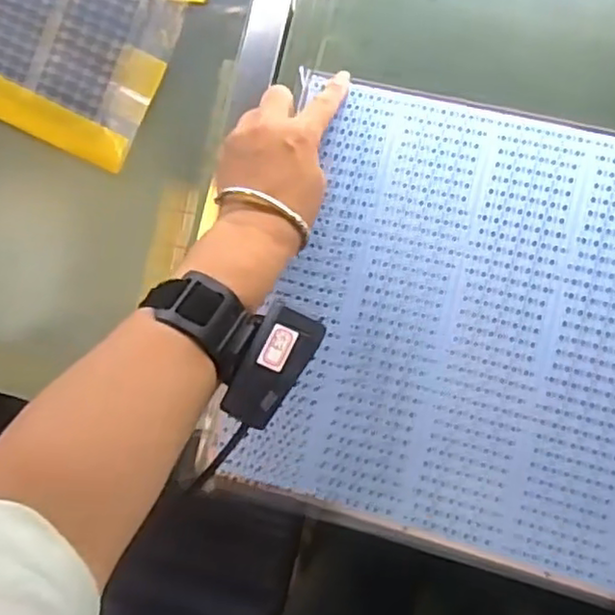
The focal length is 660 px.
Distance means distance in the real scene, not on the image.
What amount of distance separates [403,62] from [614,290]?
0.227 metres

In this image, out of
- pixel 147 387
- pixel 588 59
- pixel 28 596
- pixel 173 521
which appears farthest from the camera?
pixel 173 521

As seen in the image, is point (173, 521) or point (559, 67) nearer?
point (559, 67)

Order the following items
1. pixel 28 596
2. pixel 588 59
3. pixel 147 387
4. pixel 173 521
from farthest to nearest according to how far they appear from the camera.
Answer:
pixel 173 521
pixel 588 59
pixel 147 387
pixel 28 596

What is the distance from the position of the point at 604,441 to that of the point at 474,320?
12.0 centimetres

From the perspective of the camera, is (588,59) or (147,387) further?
(588,59)

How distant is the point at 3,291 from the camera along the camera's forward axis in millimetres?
593

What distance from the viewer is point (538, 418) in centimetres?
45.4

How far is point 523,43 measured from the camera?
45.0cm

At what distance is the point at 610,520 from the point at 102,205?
44.5 cm

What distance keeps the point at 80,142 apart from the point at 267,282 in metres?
0.222

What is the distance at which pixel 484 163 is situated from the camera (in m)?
0.459

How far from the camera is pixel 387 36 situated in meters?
0.481

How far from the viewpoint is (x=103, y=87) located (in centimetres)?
52.9

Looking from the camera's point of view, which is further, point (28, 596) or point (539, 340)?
point (539, 340)

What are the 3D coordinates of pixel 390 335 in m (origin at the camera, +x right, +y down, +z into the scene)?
(0.062, 0.019, 0.480)

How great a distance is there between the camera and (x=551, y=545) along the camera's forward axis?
45.4 centimetres

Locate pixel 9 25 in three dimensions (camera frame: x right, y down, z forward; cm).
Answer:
(-24.1, -23.3, 54.8)

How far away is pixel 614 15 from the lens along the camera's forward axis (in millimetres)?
430

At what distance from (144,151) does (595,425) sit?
1.302 ft

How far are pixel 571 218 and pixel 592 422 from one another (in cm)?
14.2

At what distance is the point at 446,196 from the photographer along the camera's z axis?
1.532 feet

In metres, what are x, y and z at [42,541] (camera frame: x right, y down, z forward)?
(-0.107, 0.094, 0.300)
